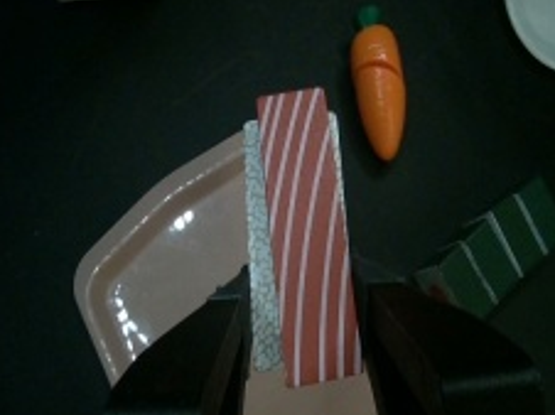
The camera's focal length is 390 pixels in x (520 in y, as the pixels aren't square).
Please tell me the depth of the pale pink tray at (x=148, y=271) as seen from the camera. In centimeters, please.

27.2

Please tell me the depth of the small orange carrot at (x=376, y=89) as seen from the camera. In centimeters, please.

27.6

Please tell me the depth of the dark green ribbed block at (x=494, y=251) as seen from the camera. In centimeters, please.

25.4

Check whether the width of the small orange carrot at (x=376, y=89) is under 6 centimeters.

yes

